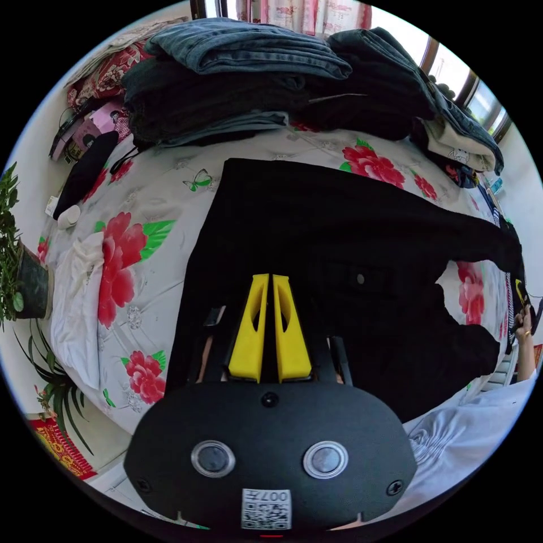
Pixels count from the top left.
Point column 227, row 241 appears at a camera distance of 221mm.
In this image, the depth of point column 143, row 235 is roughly 224mm.
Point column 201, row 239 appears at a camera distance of 220mm.
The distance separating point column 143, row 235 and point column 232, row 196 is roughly 174mm.
